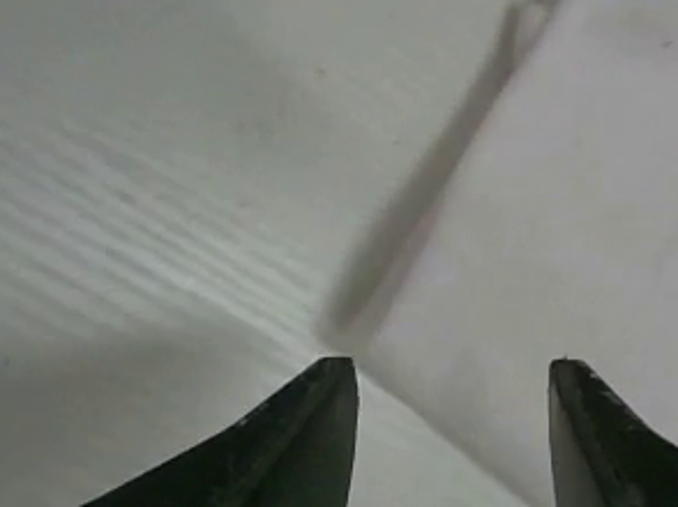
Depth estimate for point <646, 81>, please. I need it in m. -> Approx. 0.248 metres.
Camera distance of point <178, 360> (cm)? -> Approx. 18.0 centimetres.
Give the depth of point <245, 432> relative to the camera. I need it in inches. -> Approx. 4.4 inches.
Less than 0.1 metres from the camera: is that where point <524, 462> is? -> No.
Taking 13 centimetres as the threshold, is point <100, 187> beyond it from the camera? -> Yes.
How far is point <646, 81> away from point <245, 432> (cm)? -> Approx. 18.2 centimetres.
